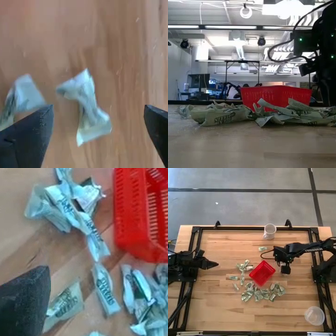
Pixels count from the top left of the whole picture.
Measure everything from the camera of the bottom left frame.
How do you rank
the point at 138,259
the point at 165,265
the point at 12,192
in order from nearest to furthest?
1. the point at 12,192
2. the point at 138,259
3. the point at 165,265

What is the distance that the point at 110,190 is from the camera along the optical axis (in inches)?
15.04

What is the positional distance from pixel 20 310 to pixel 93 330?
0.727 ft

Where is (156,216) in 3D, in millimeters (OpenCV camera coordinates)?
(114, -56, 439)

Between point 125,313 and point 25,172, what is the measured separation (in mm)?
196

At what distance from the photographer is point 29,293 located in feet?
0.294

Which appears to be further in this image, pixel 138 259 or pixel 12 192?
pixel 138 259

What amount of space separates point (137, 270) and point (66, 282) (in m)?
0.121

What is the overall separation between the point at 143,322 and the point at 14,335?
28.8 cm

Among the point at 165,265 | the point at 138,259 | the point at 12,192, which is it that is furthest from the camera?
the point at 165,265

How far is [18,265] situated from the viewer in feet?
0.792

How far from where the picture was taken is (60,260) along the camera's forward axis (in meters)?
0.280

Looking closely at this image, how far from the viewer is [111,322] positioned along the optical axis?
321mm

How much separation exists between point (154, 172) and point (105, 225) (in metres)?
0.139

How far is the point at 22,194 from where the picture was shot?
10.24 inches

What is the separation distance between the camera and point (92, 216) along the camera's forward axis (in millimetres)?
337

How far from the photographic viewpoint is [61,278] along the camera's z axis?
27.6cm

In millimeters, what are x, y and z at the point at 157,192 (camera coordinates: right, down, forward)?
(121, -97, 449)

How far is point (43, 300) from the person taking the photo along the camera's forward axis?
4.04 inches

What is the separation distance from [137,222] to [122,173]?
0.277 ft

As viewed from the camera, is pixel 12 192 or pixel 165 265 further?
pixel 165 265

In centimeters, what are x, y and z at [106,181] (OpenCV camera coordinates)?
(3.0, -9.4, 37.5)
